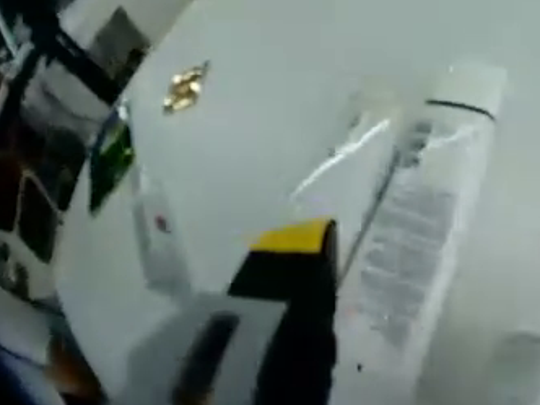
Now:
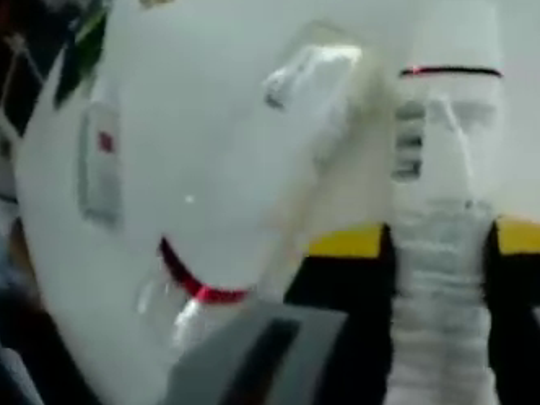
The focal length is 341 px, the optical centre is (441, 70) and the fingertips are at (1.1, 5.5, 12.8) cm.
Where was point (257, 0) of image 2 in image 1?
[277, 92]
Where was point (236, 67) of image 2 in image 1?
[275, 145]
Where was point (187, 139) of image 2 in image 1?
[244, 209]
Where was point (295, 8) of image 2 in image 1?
[313, 92]
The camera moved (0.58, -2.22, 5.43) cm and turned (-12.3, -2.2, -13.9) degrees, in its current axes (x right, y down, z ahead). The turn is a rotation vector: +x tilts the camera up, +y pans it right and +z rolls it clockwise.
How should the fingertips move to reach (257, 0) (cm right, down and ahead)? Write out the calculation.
Same point in image 1: (277, 92)
Lens distortion: too large to triangulate
Depth ≈ 20.6 cm
Right of the camera ≈ -12.6 cm
Down from the camera ≈ -4.8 cm
From the fingertips = (right, down, depth) - fingertips = (-12.6, -4.8, 20.6) - (1.1, 5.5, 12.8) = (-13.7, -10.3, 7.8) cm
If I closed now, would that point be between the fingertips? no
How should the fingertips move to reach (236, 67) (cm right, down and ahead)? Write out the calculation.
Same point in image 1: (275, 145)
Lens distortion: too large to triangulate
Depth ≈ 18.0 cm
Right of the camera ≈ -12.4 cm
Down from the camera ≈ -0.2 cm
From the fingertips = (right, down, depth) - fingertips = (-12.4, -0.2, 18.0) - (1.1, 5.5, 12.8) = (-13.5, -5.7, 5.2) cm
If I closed now, would that point be between the fingertips? no
